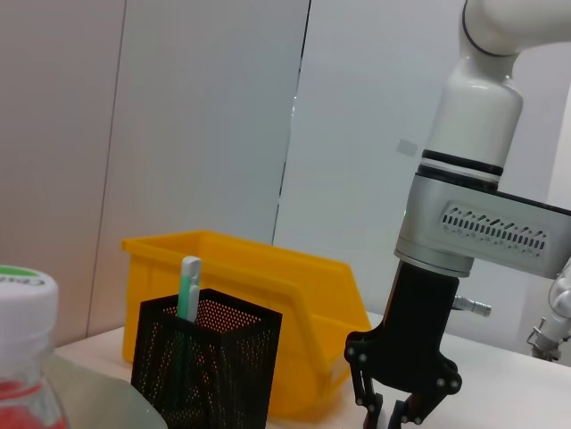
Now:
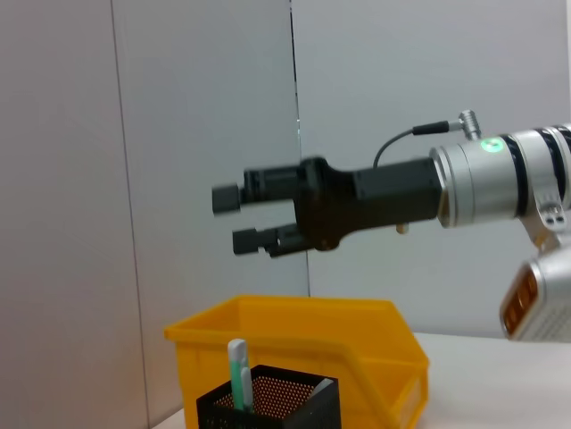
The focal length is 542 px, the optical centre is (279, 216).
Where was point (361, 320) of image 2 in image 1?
[316, 276]
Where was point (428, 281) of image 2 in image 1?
[388, 263]
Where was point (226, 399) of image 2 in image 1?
[169, 311]
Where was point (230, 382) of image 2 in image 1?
[177, 296]
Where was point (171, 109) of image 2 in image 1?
[176, 28]
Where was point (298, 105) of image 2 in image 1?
[302, 62]
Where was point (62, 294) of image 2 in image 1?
[26, 181]
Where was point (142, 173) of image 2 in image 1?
[132, 84]
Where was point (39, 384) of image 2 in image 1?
out of view
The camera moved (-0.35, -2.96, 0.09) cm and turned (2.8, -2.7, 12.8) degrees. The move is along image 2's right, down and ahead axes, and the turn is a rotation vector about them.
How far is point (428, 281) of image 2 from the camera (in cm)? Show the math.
In image 1: (388, 263)
Lens distortion: small
Without the rotation = (388, 263) rotated by (-2.8, 2.7, -12.8) degrees = (426, 262)
Shift in y = 262 - 281 = -19 px
Pixels from centre = 262 - 216 = 46 px
Depth = (focal length · move down - pixels from centre · move ahead) / shift = (542 · (-2.96) - 46 · 0.09) / (-19) = (-1604.32 - 4.14) / (-19) = -1608.46 / (-19) = 84.7 cm
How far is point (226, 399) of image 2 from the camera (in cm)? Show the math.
In image 1: (169, 311)
Lens distortion: small
Without the rotation = (169, 311) rotated by (-2.8, 2.7, -12.8) degrees = (221, 357)
Shift in y = 357 - 399 = -42 px
Pixels from centre = 357 - 216 = 141 px
Depth = (focal length · move down - pixels from centre · move ahead) / shift = (542 · (-2.96) - 141 · 0.09) / (-42) = (-1604.32 - 12.69) / (-42) = -1617.01 / (-42) = 38.5 cm
